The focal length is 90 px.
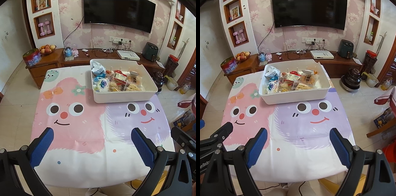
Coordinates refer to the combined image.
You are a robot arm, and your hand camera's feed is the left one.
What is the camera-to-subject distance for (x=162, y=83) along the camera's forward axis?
1.213m

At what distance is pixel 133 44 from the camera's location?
133.7 centimetres

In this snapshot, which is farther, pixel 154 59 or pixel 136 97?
pixel 154 59

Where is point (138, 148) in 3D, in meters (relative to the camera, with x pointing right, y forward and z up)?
(0.047, 0.085, -0.056)

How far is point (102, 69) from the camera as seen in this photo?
0.459m

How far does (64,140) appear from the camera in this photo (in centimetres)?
30.7

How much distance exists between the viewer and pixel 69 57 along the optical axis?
1.182 metres

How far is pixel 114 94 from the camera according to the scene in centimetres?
35.7

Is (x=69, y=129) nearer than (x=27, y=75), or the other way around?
(x=69, y=129)

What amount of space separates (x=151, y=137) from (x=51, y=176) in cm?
43.2

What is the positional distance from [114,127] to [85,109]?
0.139 meters

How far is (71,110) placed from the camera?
382mm

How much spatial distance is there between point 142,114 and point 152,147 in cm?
35.9

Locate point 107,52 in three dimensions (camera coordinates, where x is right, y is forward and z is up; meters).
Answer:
(0.159, 1.325, 0.714)

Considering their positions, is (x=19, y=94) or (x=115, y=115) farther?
(x=19, y=94)

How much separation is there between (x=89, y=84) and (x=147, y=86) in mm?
318

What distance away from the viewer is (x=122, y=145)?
30.8cm

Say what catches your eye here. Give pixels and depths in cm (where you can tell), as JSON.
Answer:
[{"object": "low wooden cabinet", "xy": [43, 61], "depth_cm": 93.9}, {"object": "white bin", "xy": [122, 96], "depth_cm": 37.3}, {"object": "television", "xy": [120, 13]}, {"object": "snacks", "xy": [115, 80], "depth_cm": 44.7}, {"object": "worktop", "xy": [76, 168], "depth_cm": 24.8}]
